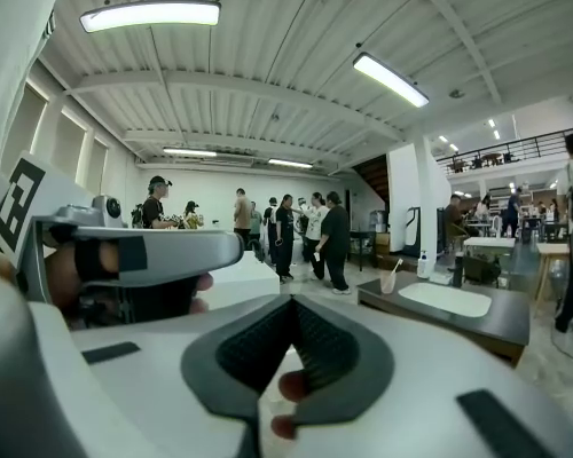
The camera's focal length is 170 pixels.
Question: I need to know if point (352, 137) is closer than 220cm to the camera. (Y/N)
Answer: N

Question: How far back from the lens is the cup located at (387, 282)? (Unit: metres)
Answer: approximately 0.733m

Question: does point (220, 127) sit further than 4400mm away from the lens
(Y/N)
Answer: N

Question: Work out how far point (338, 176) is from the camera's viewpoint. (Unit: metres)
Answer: approximately 4.765m

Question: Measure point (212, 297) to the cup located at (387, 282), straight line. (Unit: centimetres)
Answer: approximately 132.2cm

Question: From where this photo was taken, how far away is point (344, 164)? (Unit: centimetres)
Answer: approximately 397.0cm

